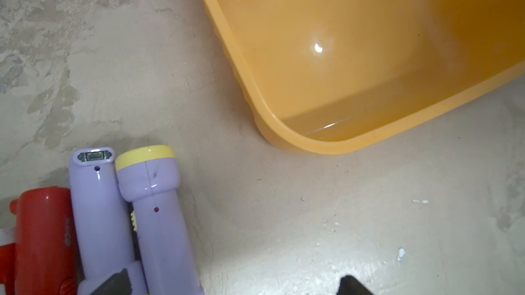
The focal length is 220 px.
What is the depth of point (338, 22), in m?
0.230
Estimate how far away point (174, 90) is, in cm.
21.4
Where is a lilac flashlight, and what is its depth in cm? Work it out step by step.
Position in the image: (149, 177)
Edge pixels: (138, 241), (186, 230)
Size in pixels = √((186 - 138)² + (241 - 230)²) = 49 px
Real size ≈ 3.4 cm
Depth = focal length · real size / size in pixels = 220 · 3.4 / 49 = 15.3 cm
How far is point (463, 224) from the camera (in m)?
0.201
